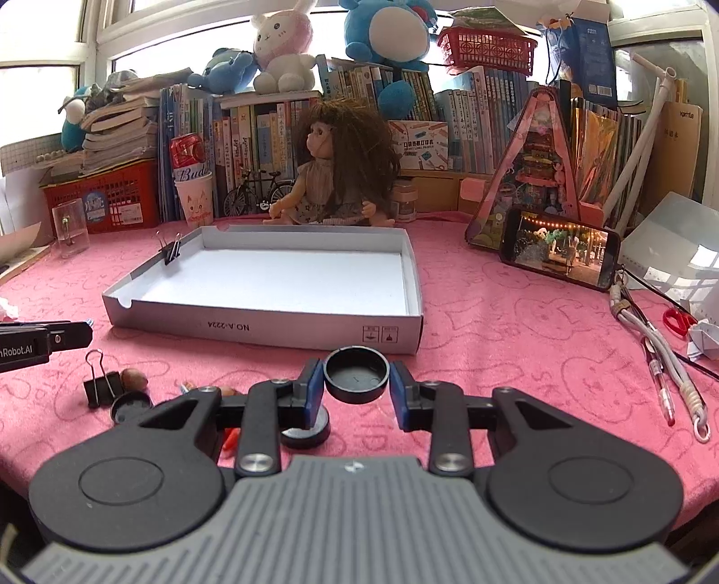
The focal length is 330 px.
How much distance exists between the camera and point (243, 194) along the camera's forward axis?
63.6cm

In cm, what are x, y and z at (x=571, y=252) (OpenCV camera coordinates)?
(28.1, -4.4, 37.1)

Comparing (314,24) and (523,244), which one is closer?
(523,244)

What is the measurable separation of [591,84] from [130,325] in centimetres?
89.4

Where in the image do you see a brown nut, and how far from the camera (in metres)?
[134, 380], 0.194 metres

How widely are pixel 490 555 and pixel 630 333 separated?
356mm

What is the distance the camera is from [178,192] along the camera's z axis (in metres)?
0.56

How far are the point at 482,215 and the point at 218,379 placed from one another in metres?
0.40

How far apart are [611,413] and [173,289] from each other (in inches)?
17.21

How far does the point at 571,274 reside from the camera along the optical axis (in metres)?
0.37

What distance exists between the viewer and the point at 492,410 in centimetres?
8.4

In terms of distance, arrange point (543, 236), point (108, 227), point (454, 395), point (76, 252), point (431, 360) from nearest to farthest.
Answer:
1. point (454, 395)
2. point (431, 360)
3. point (543, 236)
4. point (76, 252)
5. point (108, 227)

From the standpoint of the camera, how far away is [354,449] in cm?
17.7

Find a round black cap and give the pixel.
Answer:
(356, 375)

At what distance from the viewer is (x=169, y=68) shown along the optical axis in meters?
0.68

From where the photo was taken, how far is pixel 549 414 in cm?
7.0

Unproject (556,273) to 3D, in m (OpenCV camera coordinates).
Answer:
(0.263, -0.017, 0.383)

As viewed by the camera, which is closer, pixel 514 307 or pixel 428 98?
pixel 514 307

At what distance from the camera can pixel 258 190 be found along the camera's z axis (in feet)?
2.11
